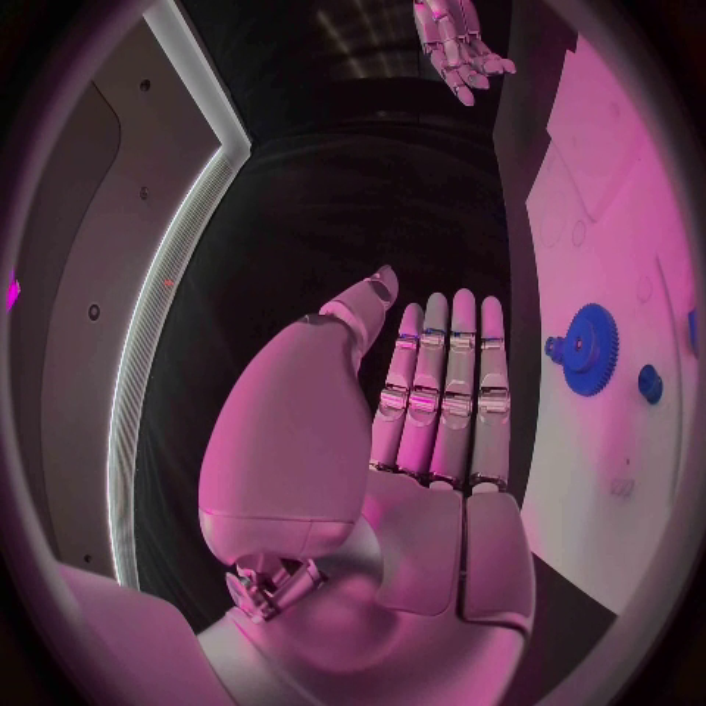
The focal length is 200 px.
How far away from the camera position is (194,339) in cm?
81.6

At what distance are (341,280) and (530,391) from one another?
0.63 meters

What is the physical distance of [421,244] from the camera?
66.9 centimetres

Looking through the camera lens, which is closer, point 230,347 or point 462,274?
point 462,274

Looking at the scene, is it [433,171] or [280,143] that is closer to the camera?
[433,171]

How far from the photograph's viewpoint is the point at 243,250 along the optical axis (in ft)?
2.82

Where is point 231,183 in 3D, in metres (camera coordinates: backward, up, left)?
(-1.073, 0.979, 0.889)

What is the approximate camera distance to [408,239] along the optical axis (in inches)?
26.94

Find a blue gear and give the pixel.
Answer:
(589, 349)

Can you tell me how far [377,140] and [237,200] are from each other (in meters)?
0.88

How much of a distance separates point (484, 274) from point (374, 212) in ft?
1.53

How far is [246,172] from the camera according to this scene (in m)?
1.05

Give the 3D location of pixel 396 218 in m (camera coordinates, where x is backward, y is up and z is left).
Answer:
(-0.713, 0.427, -0.157)

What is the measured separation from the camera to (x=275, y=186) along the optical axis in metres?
0.92

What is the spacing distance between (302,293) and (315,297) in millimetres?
61

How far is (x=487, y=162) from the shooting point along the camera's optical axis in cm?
69.0

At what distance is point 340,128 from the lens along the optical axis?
0.93m
